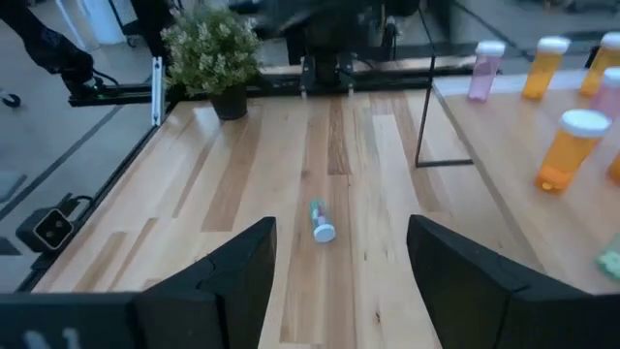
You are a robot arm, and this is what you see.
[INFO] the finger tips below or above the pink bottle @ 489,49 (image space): below
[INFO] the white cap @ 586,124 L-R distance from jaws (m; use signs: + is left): -0.178
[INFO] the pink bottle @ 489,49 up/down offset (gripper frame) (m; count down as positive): -0.064
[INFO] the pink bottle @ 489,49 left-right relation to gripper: right
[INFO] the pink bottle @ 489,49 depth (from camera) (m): 0.332
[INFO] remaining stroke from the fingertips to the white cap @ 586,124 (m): 0.118
